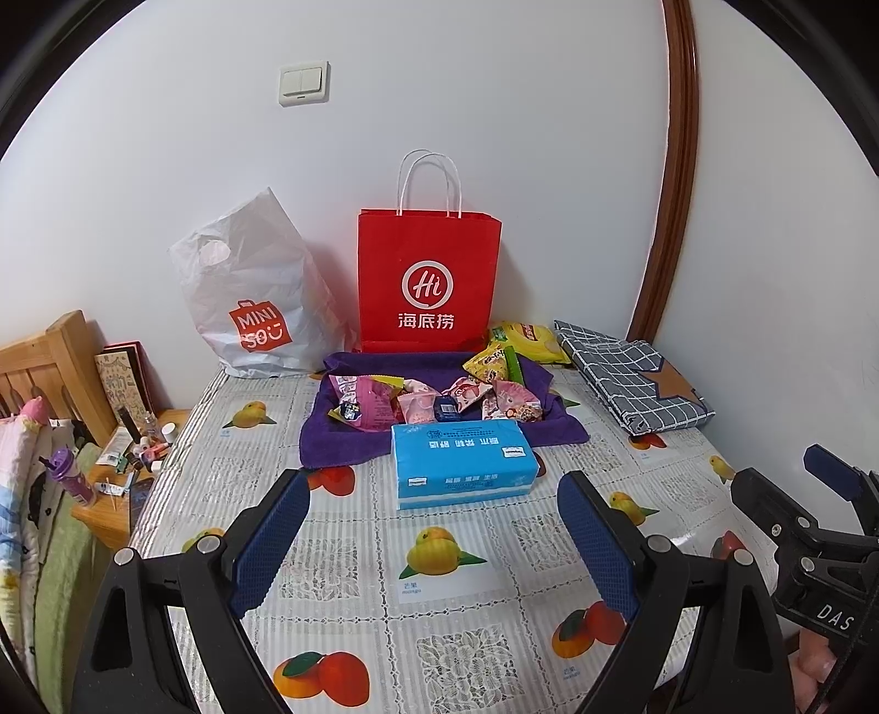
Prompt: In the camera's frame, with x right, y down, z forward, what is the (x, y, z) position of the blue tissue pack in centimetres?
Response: [2.0, 8.3, 34.5]

